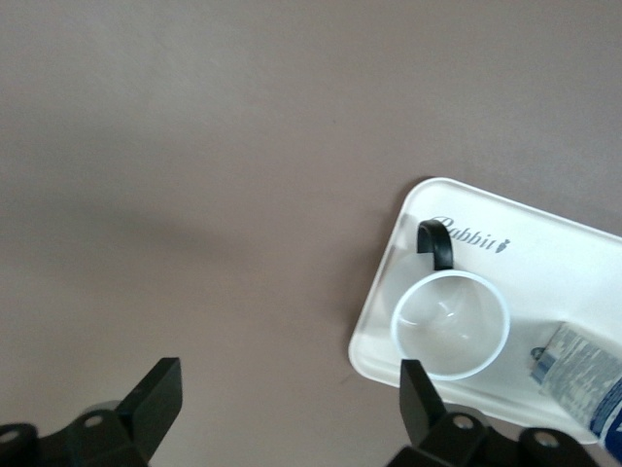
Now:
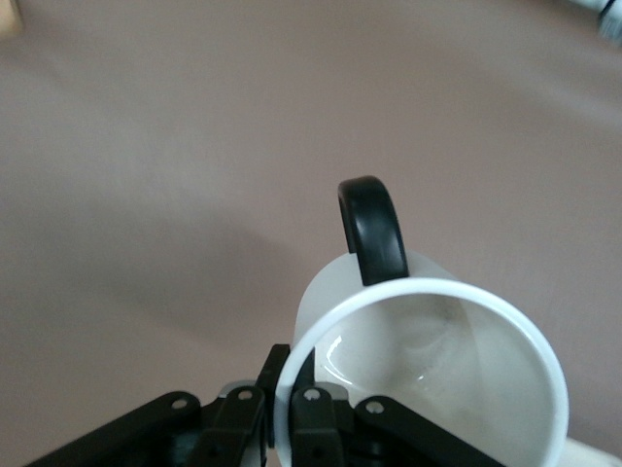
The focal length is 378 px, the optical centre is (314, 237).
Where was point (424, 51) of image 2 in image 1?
out of view
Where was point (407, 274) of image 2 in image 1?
moved
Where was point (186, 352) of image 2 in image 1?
[243, 185]
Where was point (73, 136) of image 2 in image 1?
out of view
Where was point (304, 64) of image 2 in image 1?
out of view
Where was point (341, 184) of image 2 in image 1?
moved
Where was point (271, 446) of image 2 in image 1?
on the gripper
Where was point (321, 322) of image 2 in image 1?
moved
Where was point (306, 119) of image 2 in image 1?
out of view
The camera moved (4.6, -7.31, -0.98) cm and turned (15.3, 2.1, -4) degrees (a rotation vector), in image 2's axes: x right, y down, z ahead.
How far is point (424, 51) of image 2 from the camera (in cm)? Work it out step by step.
In image 1: out of view, so can't triangulate
Depth by eye ≈ 40.1 cm
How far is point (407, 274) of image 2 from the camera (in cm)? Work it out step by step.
In image 1: it moved, so can't triangulate
Depth by eye ≈ 12.4 cm
